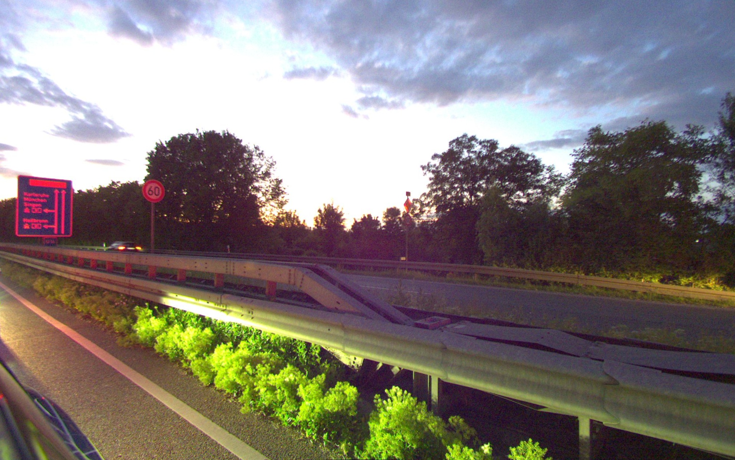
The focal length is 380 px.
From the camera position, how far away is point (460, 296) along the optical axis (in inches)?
446

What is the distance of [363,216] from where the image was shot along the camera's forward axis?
79043 millimetres

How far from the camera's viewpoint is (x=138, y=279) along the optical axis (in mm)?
7374

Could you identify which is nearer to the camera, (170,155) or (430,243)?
(430,243)

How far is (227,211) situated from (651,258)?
30.1m

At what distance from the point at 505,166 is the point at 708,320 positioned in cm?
2766

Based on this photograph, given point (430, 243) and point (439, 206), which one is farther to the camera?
point (430, 243)

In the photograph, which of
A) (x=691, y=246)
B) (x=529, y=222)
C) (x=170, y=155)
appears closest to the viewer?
(x=691, y=246)

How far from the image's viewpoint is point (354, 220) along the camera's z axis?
78.2m

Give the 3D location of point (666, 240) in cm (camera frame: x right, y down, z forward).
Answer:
(1135, 44, 1422)

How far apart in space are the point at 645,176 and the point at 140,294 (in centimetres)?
1548

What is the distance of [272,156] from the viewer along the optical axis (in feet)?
120

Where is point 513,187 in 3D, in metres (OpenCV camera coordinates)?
(13.46, -3.57, 33.77)

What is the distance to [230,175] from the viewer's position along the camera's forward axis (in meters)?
37.5

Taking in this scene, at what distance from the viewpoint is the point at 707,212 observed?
13.3 metres

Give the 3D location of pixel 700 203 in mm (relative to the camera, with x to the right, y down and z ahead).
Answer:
(12988, -947, 14650)

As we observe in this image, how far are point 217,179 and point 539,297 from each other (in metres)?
31.1

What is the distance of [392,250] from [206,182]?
18.5 m

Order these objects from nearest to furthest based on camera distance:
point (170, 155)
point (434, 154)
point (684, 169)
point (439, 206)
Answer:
point (684, 169) < point (439, 206) < point (434, 154) < point (170, 155)

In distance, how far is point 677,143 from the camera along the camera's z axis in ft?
44.7

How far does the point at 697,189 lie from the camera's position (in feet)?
50.0

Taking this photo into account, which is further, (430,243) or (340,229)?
(340,229)

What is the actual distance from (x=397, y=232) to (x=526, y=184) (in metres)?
12.2
